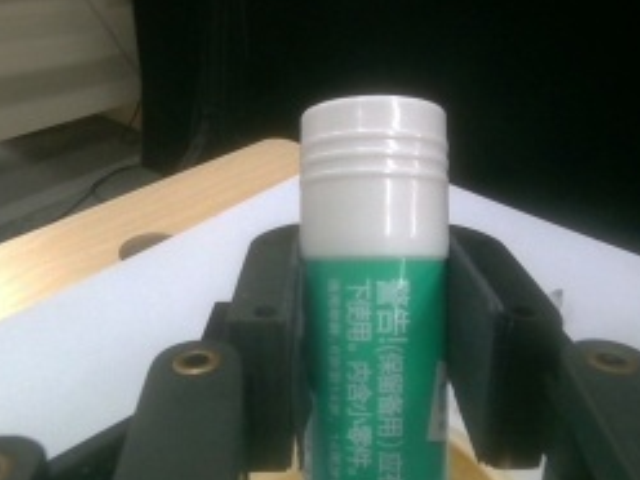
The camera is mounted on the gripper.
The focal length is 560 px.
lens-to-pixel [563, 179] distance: 0.71 metres.
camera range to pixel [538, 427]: 0.07 metres.
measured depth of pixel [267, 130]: 1.22 metres.
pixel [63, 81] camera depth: 1.46 metres.
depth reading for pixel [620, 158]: 0.65 metres.
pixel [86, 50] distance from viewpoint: 1.48 metres.
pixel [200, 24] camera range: 1.36 metres.
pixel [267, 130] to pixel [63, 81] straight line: 0.63 metres.
